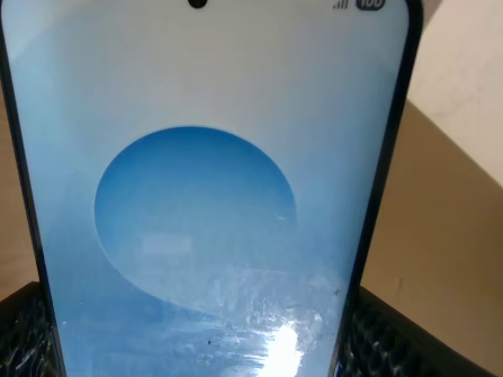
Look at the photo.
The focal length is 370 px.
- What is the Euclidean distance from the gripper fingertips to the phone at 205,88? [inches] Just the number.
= 2.2
